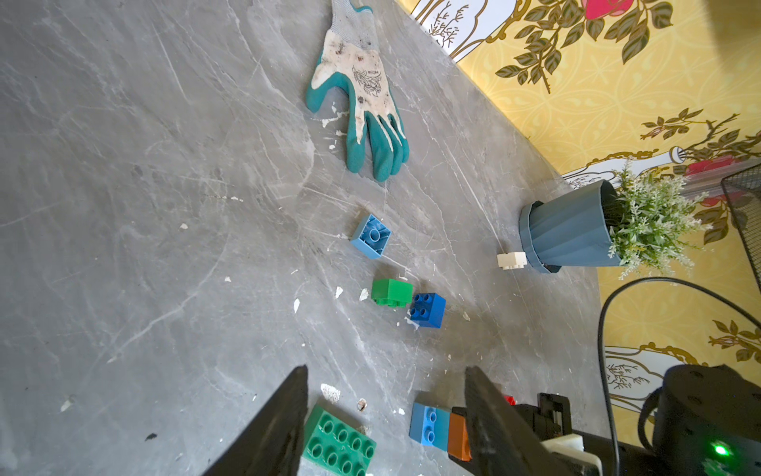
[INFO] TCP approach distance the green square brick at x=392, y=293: 5.9 inches
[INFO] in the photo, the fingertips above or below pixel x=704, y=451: Above
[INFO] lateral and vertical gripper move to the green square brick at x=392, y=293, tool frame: Right: 0.4 inches, then down: 3.3 inches
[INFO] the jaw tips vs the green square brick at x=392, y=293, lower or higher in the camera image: Lower
